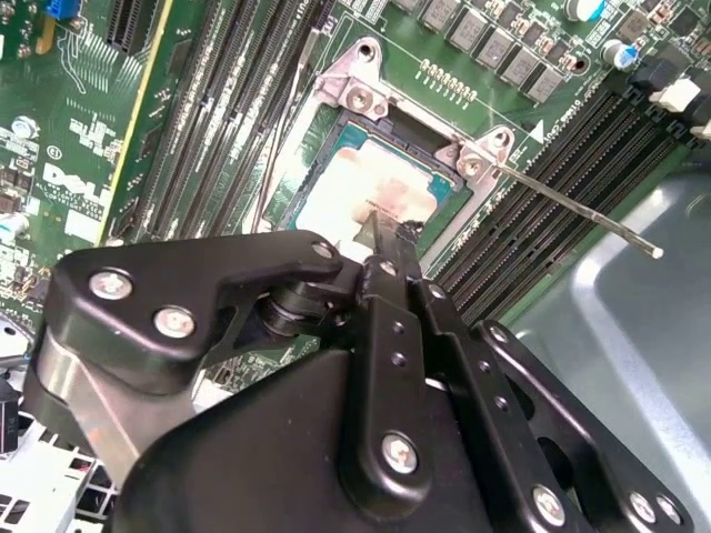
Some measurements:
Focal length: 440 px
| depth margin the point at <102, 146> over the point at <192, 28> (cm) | 3.1 |
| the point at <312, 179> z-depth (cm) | 16.0 |
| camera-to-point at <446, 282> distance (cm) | 19.0 |
